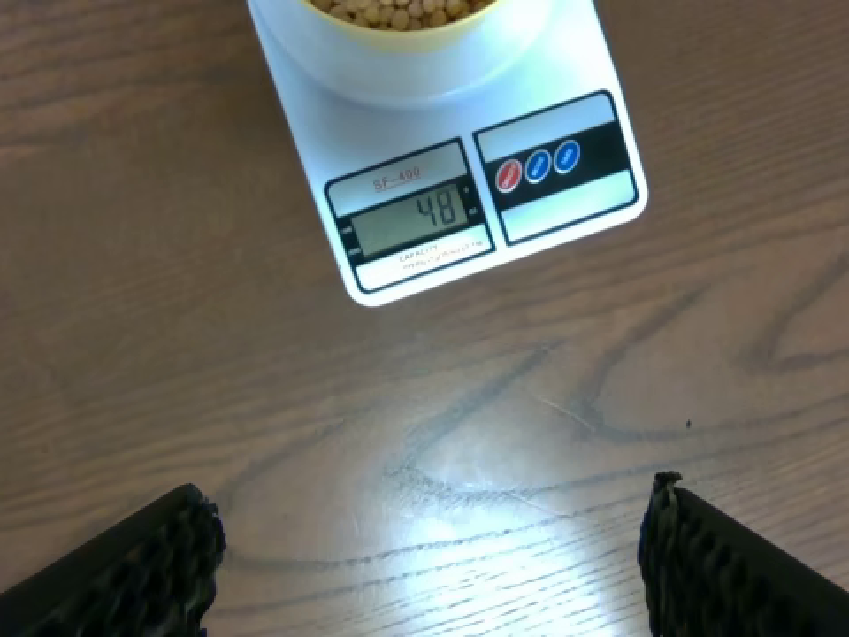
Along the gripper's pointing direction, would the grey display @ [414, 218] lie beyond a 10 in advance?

no

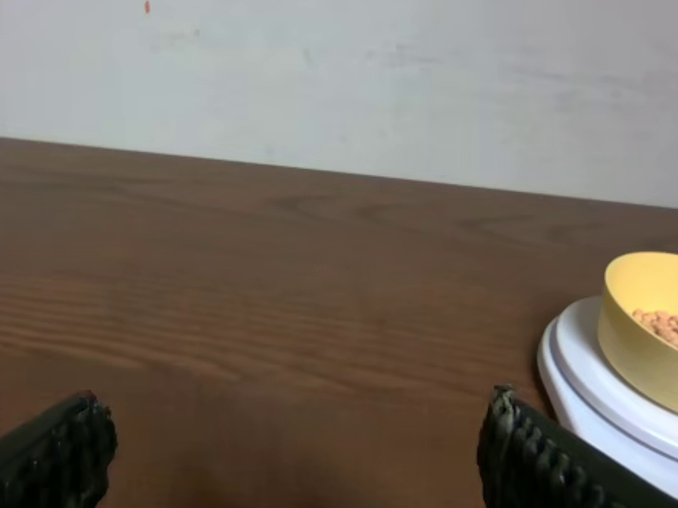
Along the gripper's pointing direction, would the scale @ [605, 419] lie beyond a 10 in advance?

no

